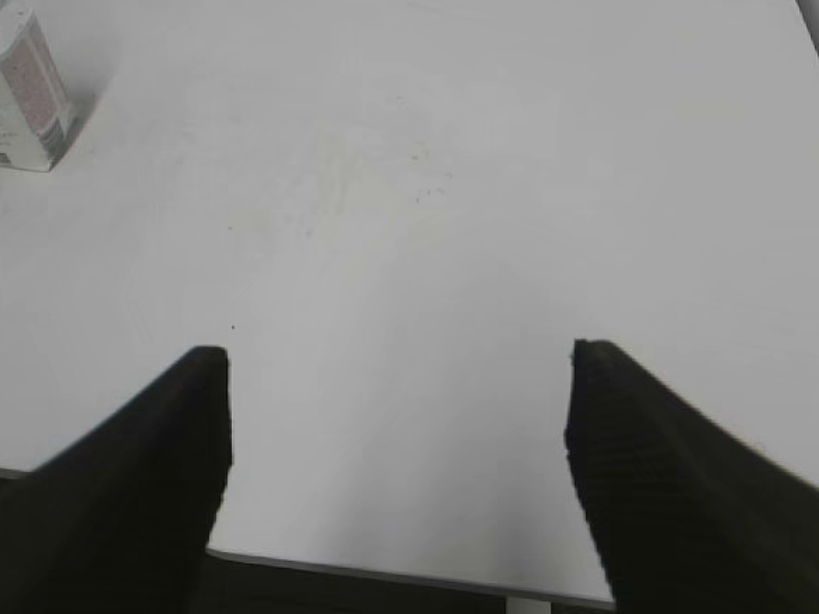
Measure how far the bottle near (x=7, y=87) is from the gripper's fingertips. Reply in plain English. Right now, the bottle near (x=7, y=87) is 35.2 cm from the gripper tips.
